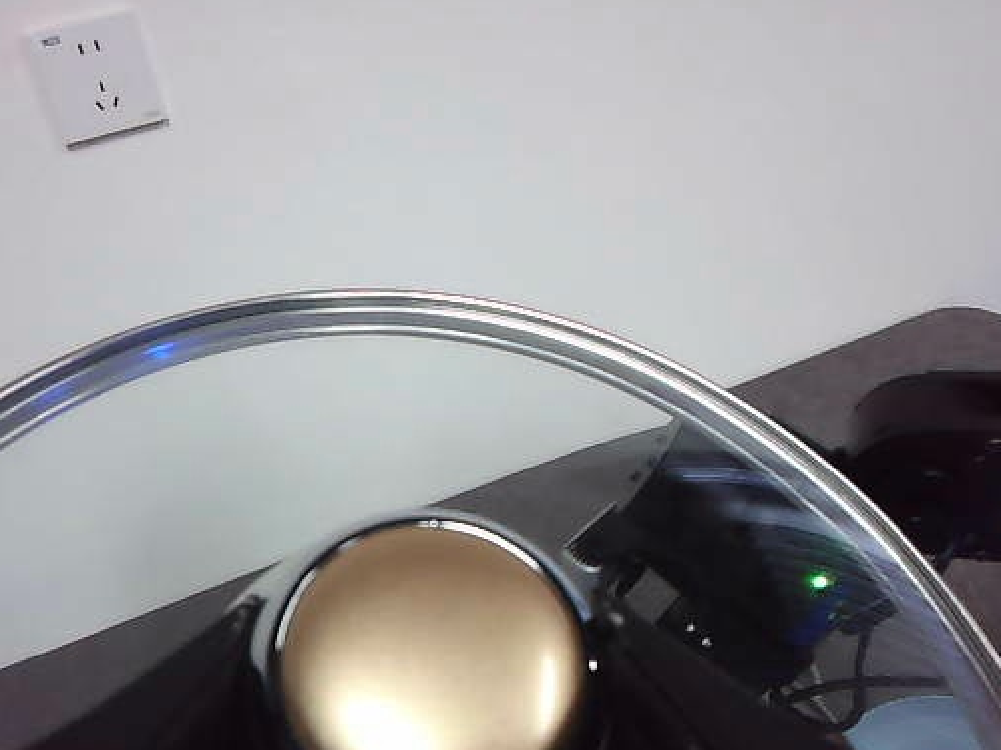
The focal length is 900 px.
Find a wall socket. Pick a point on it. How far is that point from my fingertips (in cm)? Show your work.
Where the fingertips would meet: pixel (426, 621), depth ~ 13.3 cm
Wall socket: pixel (92, 74), depth ~ 71.4 cm
Ahead = object depth - fingertip depth = 71.4 - 13.3 = 58.1 cm
Right of the fingertips ~ -26.2 cm
Down from the fingertips ~ -31.4 cm
Total distance = sqrt(ahead**2 + right**2 + down**2) = sqrt(58.1**2 + (-26.2)**2 + (-31.4)**2) = 71.0 cm
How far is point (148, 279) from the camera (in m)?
0.807
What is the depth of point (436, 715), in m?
0.097
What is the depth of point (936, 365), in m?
1.089
